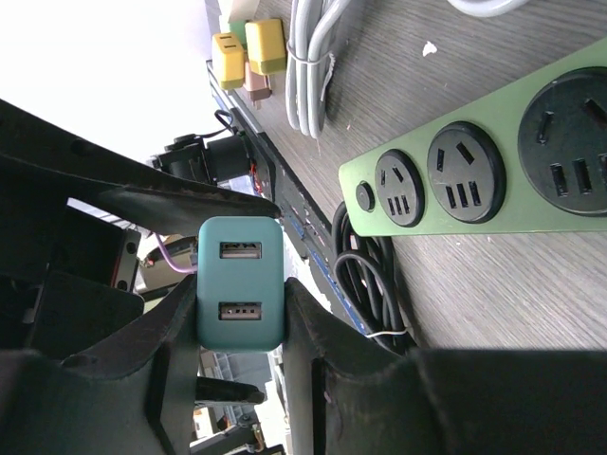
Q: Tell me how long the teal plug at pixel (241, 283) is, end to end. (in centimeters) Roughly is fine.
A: 4 centimeters
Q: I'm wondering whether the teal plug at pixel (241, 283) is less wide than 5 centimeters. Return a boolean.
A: True
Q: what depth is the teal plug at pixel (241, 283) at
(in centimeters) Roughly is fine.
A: 12 centimeters
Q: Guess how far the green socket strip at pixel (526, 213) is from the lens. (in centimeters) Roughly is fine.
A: 12 centimeters
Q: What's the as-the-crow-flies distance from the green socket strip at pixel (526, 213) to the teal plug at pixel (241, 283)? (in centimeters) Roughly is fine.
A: 9 centimeters
